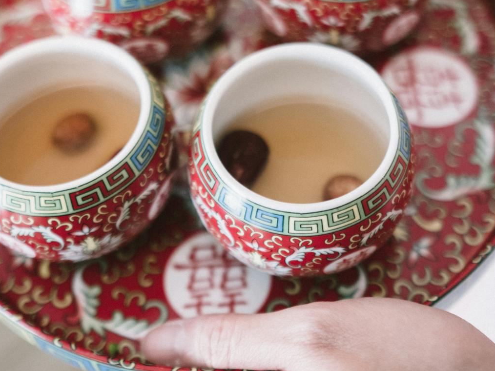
Work out how far the dried red date at column 243, row 154 is from the camera's viewpoint. Use centimetres. No need to be exact.
38 cm
How far apart, point to point, are the red ceramic teacup at column 290, row 221 and the dried red date at column 243, row 154 in centimetres? No need to be exact.
4 cm
I'm wondering how far the spot at column 134, row 365 is from the spot at column 289, row 329. Use centimetres. No need to be exact.
5 cm
i need the depth for the red ceramic teacup at column 290, row 221
Use centimetres. No need to be exact.
34 cm
Tell me how far into the scene the spot at column 289, row 329 sits, measured from the camera. Use centimetres. No need to be exact.
35 cm
What distance separates the spot at column 134, row 365 from the camera in centimetres? No need to be exact.
36 cm
